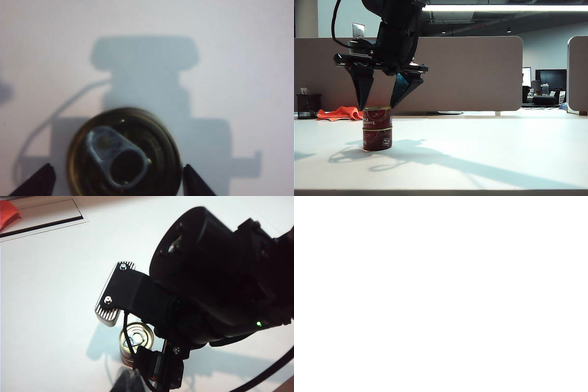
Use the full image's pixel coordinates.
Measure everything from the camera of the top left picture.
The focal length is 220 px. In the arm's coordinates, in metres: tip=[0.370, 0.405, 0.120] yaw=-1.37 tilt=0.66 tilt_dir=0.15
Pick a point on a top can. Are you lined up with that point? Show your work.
Top can: pixel (124, 161)
Where the gripper would land if lowered straight down: (121, 166)
Error right in the image ≈ 0.001 m
Error up in the image ≈ 0.002 m
Image right, in the arm's axes = (cos(yaw), sin(yaw)) = (cos(-1.37), sin(-1.37)) = (0.199, -0.980)
Image up, in the arm's axes = (-sin(yaw), cos(yaw)) = (0.980, 0.199)
Move = error right × image right + error up × image up = 0.001 × (0.199, -0.980) + 0.002 × (0.980, 0.199) = (0.002, -0.001) m
New position = tip + move = (0.370, 0.405) + (0.002, -0.001) = (0.372, 0.404) m
Distance to move = √(0.002² + (-0.001)²) = 0.002 m
Lined up (within 0.02 m)? 0.002 < 0.02, so yes
